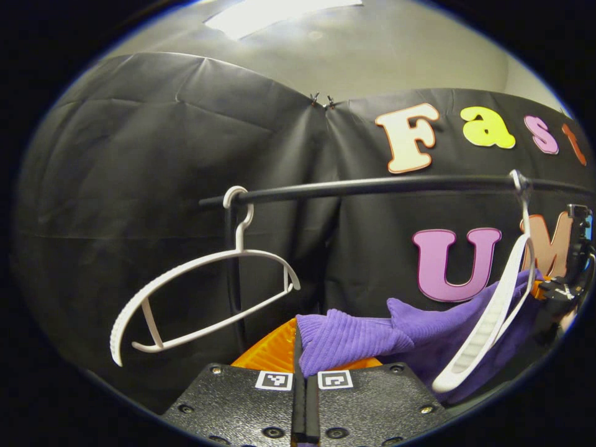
Which would the camera see as farther away: the black rail seen at (380, 184) or point (145, 208)?
Point (145, 208)
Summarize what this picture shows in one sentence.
A gripper holds a piece of purple fabric beneath a black rail with white hangers, in front of a black backdrop with colorful letters.
depth from camera for point (251, 173)
Approx. 516 millimeters
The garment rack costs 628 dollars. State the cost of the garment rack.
628 dollars
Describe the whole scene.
A wide-angle view shows a dark rail with two white hangers in front of a black backdrop decorated with colorful letters. At the bottom, a black gripper with square printed markers is in front of some purple ribbed fabric. A bright light is visible on the ceiling above.
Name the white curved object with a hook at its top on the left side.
It is a clothes hanger.
Please tell me the depth of point (179, 168) as seen from the camera.
Approx. 368 millimeters
